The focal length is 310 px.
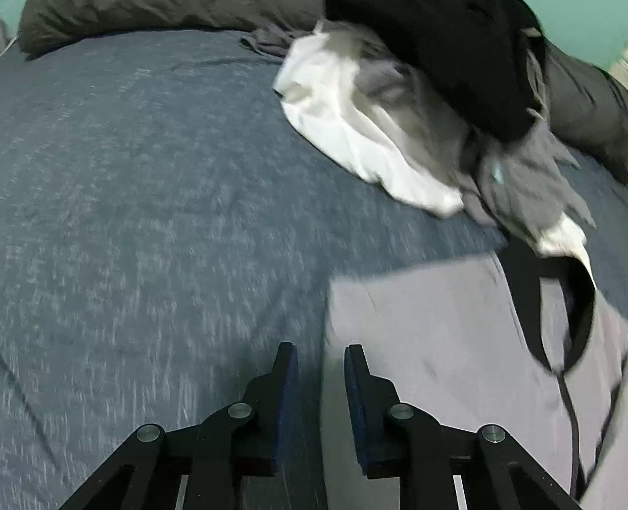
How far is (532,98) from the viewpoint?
9.10 inches

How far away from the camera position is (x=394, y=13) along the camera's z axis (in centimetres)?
20.5

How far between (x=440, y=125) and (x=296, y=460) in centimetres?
29.5

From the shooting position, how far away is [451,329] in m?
0.20

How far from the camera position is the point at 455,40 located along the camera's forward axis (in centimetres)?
19.3

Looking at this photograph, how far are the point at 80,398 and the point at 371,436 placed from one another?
169 mm

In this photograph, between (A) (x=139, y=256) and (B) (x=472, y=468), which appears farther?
(A) (x=139, y=256)

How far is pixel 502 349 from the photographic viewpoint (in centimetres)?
19.6

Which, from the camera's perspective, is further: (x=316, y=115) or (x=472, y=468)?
(x=316, y=115)

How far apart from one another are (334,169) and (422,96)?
11.1 cm

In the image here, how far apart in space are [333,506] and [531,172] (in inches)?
16.46

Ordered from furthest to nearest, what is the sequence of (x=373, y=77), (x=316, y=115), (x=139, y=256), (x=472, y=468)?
(x=316, y=115) > (x=373, y=77) > (x=139, y=256) > (x=472, y=468)

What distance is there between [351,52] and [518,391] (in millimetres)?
373

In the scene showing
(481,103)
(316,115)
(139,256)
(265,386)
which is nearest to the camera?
(265,386)

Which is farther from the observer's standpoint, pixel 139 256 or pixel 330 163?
pixel 330 163

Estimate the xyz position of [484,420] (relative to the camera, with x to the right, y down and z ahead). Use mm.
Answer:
(119, 114, 167)

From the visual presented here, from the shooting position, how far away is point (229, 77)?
13.20 inches

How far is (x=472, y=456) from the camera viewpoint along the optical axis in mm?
60

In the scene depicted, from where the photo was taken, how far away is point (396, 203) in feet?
0.91

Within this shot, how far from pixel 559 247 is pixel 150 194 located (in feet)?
1.44

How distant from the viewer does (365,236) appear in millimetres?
244

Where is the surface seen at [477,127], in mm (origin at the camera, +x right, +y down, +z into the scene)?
(154, -124, 244)

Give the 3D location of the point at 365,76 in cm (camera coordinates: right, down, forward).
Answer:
(5.1, -18.0, 26.7)
